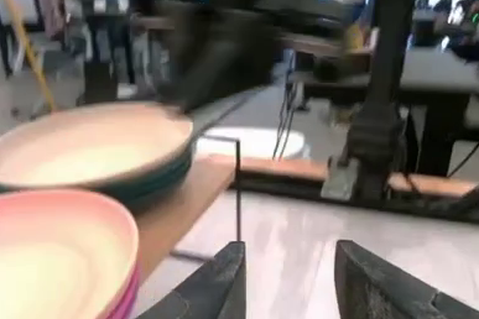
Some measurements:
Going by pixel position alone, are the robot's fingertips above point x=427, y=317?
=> Yes.
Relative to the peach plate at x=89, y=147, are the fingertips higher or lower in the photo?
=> Lower.
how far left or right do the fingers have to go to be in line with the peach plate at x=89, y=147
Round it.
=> Left by 7 inches.
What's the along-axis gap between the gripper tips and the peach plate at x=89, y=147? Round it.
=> 12 inches.
